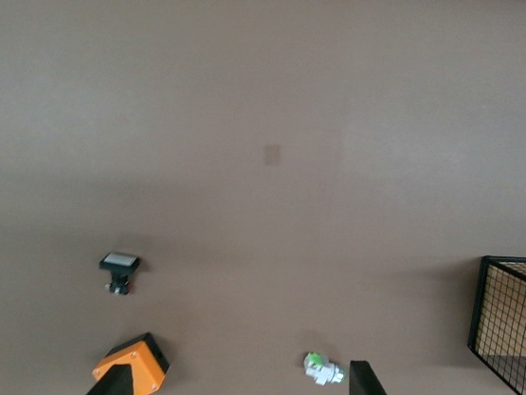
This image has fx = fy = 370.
**Question:** Could you tell me whether the green cap seen at 324,369 would fit into a gap 7 cm wide?
**Answer:** yes

**Question:** I need the length of the green cap seen at 324,369. I need it in centimetres.
**Answer:** 6.7 cm

